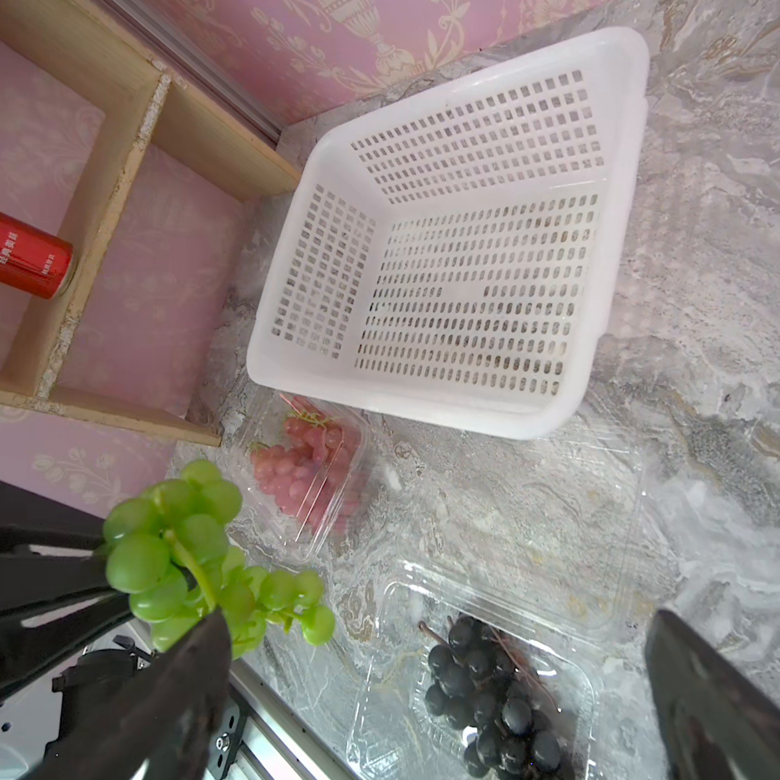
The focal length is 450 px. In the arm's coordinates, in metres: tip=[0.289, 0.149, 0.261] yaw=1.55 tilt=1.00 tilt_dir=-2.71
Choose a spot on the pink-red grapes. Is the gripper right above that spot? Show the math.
Pink-red grapes: pixel (299, 468)
Spot straight below the gripper: (653, 603)
Error right in the picture ≈ -0.296 m
Error up in the picture ≈ 0.106 m
Picture right, in the arm's axes = (cos(yaw), sin(yaw)) = (cos(1.55), sin(1.55)) = (0.021, 1.000)
Picture up, in the arm's axes = (-sin(yaw), cos(yaw)) = (-1.000, 0.021)
Move = error right × picture right + error up × picture up = -0.296 × (0.021, 1.000) + 0.106 × (-1.000, 0.021) = (-0.112, -0.294) m
Target = tip + move = (0.289, 0.149) + (-0.112, -0.294) = (0.177, -0.145) m
Distance to move = √((-0.112)² + (-0.294)²) = 0.315 m
Lined up (within 0.02 m)? 0.315 ≥ 0.02, so no
